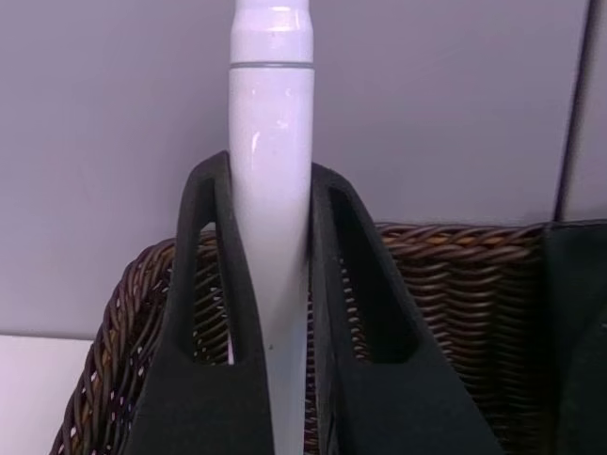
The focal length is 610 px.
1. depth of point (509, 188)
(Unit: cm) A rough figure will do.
24cm.
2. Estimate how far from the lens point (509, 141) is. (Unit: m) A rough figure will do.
0.22m.
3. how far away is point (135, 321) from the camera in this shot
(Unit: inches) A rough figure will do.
10in.
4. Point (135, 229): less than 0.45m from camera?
Yes.
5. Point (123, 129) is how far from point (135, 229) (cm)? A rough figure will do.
6cm.
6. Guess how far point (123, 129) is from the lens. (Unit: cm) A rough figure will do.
24cm.
